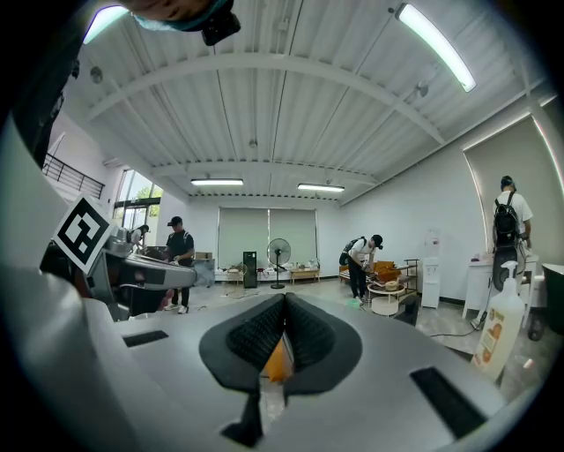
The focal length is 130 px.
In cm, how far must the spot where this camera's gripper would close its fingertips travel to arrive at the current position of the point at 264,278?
462.1

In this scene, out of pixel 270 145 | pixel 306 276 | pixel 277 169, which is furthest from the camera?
pixel 306 276

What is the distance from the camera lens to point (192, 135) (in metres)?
1.753

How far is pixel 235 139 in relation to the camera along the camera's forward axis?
200.9 cm

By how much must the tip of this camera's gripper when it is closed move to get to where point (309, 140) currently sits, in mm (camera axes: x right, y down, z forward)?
(433, -1610, 2004)

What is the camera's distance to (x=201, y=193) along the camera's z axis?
166.05 inches

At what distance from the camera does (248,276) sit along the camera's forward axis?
147.61 inches

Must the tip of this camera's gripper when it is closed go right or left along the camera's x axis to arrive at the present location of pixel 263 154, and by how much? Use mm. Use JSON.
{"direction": "left", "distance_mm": 435}

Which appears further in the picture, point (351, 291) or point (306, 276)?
point (306, 276)

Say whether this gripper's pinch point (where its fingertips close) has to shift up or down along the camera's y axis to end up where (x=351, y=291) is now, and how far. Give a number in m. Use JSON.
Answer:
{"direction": "down", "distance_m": 1.594}

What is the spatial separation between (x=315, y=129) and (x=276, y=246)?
3.139 meters

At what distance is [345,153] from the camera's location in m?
2.375

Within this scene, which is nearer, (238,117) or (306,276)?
(238,117)

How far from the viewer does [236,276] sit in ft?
13.196

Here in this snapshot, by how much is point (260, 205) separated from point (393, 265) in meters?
4.458

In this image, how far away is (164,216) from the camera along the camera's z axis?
4.093m

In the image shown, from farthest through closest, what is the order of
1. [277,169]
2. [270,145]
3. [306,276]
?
[306,276]
[277,169]
[270,145]

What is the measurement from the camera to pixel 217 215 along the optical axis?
4.465 metres

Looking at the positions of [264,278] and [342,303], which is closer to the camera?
[342,303]

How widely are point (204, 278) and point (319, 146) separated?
4.619 metres

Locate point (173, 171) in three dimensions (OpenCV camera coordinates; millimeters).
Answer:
(-2572, -1294, 2380)

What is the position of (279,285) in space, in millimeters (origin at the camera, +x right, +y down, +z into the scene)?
(-185, 1758, 3915)

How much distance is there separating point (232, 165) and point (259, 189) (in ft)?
5.220

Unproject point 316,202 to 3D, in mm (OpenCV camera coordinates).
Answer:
(1214, -1007, 5099)

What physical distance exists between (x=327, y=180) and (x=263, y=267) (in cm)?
350.7

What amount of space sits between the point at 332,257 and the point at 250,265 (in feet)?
9.908

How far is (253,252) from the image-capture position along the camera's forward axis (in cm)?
386.8
